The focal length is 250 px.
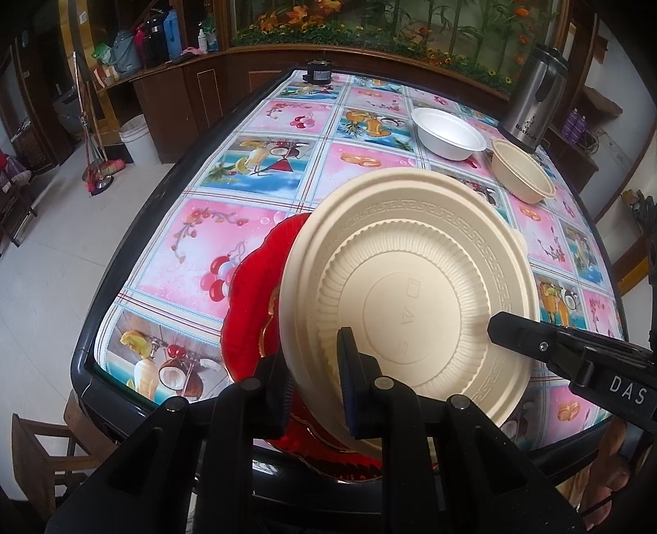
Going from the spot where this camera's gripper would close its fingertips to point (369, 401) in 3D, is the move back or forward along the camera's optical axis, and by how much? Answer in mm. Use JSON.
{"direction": "back", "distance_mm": 56}

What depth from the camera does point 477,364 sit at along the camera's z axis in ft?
0.414

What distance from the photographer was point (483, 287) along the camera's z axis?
137mm

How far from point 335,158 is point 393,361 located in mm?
271

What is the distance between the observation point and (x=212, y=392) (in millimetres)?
163

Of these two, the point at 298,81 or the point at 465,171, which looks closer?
the point at 465,171

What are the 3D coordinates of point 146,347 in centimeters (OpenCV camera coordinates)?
(-14.4, 6.6, 17.4)

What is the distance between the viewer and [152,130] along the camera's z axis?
1.257m

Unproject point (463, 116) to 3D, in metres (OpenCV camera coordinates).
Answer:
(0.363, -0.376, 0.462)

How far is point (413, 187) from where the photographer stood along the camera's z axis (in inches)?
4.92

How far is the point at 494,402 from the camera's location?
0.099m

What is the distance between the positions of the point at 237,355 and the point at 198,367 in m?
0.059

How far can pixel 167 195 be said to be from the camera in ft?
0.894

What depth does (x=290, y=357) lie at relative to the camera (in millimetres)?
91

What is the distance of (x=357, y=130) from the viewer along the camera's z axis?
0.363 m

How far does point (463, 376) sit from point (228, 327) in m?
0.150

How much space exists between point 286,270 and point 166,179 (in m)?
0.300

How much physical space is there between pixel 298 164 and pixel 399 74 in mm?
1166

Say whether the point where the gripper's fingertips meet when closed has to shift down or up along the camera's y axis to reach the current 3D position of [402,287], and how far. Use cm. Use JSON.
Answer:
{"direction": "up", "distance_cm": 2.4}

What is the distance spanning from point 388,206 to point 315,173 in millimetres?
188

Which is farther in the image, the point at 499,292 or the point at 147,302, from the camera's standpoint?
the point at 147,302

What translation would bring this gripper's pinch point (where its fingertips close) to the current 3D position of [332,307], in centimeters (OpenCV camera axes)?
(0.9, -1.5, 0.4)

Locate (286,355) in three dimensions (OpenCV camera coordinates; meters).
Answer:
(-0.011, 0.032, 0.092)

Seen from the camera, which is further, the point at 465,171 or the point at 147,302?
the point at 465,171

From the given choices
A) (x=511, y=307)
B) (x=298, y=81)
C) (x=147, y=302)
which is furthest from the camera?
(x=298, y=81)

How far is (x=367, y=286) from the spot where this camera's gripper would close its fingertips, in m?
0.042

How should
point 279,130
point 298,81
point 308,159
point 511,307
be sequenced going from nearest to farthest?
point 511,307, point 308,159, point 279,130, point 298,81
